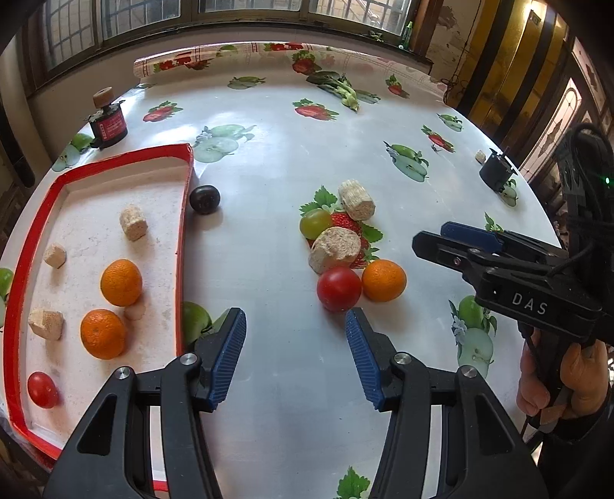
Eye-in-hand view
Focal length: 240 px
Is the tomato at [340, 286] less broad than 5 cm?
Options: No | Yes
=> Yes
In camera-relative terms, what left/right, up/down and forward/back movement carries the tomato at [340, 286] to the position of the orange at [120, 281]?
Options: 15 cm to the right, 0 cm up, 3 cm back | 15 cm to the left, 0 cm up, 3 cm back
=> 15 cm to the left, 0 cm up, 3 cm back
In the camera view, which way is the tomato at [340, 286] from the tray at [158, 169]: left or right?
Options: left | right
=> right
